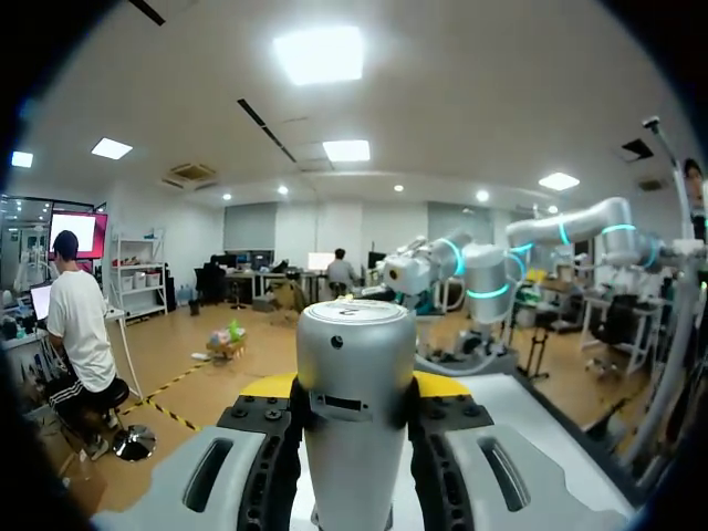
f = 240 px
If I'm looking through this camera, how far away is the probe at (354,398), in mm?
76
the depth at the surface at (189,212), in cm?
417.2
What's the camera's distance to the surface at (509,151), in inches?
93.2
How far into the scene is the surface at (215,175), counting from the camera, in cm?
332.6
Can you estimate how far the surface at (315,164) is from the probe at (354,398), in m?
3.884
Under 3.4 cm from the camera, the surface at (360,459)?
no
